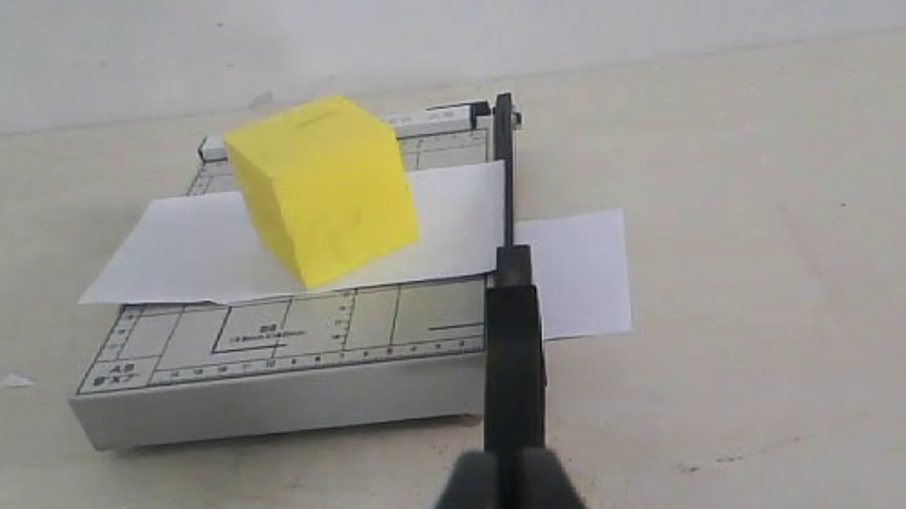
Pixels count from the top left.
the yellow cube width estimate = 8 centimeters
distance camera to the white paper = 46 centimeters
the grey trimmer board @ [278, 332]–the yellow cube @ [321, 187] distance = 7 centimeters
distance between the white paper @ [187, 241] and the tiny white scrap @ [15, 381] = 11 centimeters
